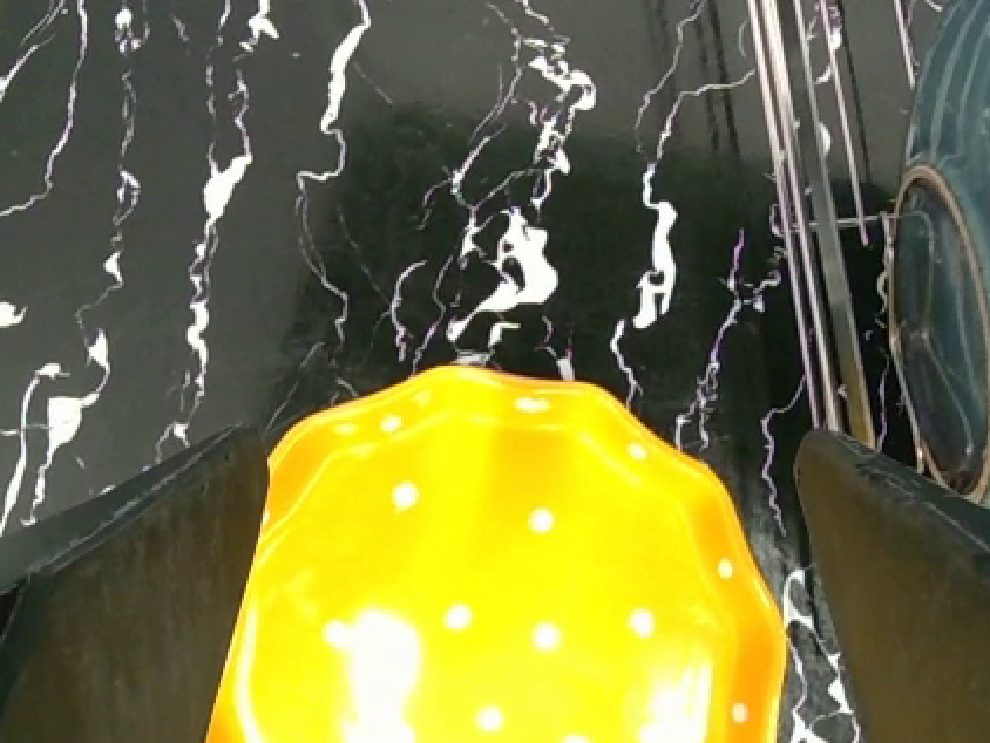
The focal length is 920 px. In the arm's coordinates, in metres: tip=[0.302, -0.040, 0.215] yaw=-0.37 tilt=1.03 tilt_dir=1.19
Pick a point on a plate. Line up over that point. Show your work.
Plate: at (507, 655)
Spot straight below the gripper: (526, 474)
Error right in the picture ≈ -0.005 m
Error up in the picture ≈ -0.059 m
Picture right, in the arm's axes = (cos(yaw), sin(yaw)) = (cos(-0.37), sin(-0.37)) = (0.932, -0.362)
Picture up, in the arm's axes = (-sin(yaw), cos(yaw)) = (0.362, 0.932)
Move = error right × picture right + error up × picture up = -0.005 × (0.932, -0.362) + (-0.059) × (0.362, 0.932) = (-0.026, -0.053) m
Target = tip + move = (0.302, -0.040) + (-0.026, -0.053) = (0.276, -0.093) m
Length of the move = √((-0.026)² + (-0.053)²) = 0.059 m
Lined up before the move (within 0.02 m)? 0.059 ≥ 0.02, so no
